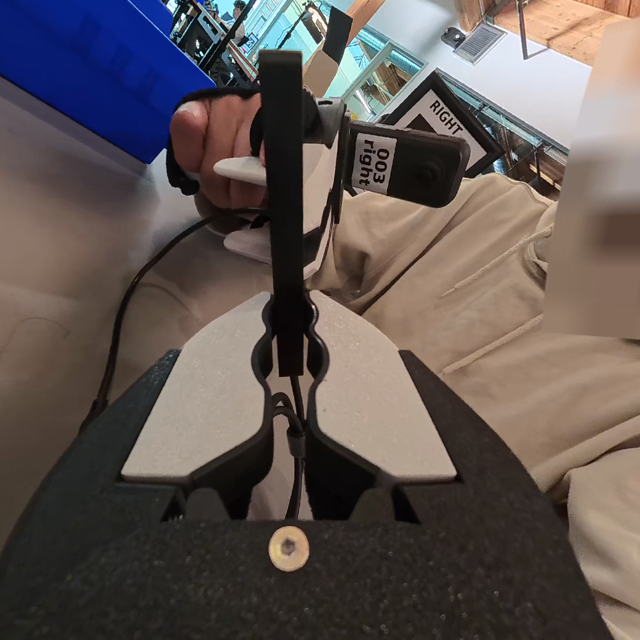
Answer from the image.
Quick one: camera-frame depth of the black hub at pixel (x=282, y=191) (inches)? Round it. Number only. 4
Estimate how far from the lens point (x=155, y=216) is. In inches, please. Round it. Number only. 11
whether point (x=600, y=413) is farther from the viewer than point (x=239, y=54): no
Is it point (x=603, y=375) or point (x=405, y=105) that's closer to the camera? point (x=603, y=375)
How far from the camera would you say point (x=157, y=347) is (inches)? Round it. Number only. 7
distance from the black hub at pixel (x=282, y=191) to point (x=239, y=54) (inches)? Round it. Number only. 150
